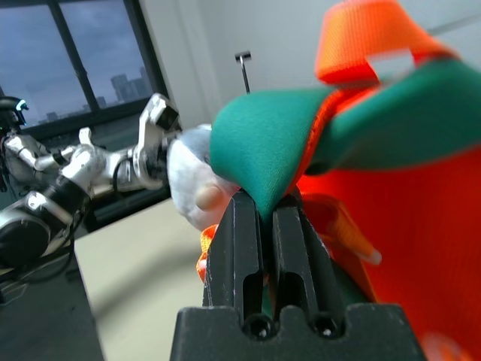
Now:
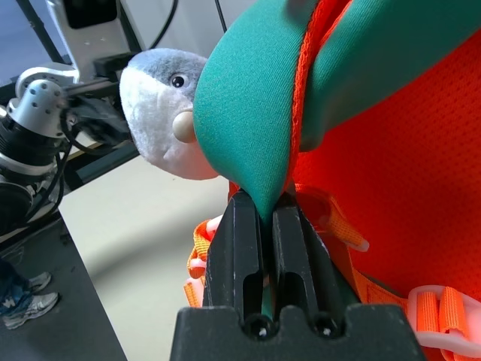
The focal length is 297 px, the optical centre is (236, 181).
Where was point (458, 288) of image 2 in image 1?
out of view
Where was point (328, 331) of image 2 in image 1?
on the gripper
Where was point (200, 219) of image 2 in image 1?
hidden
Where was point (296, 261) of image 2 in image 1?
on the gripper
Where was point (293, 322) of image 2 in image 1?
on the gripper
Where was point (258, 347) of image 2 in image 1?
on the gripper
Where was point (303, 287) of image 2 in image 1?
on the gripper
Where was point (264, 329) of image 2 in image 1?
on the gripper
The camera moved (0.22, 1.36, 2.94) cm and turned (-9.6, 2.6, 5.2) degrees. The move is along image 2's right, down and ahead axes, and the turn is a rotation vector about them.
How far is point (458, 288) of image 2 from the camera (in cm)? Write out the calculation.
Match in image 1: out of view, so can't triangulate
Depth: about 16.4 cm
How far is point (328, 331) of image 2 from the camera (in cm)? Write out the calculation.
Match in image 1: it moves with the camera, so can't triangulate
Depth: about 6.5 cm
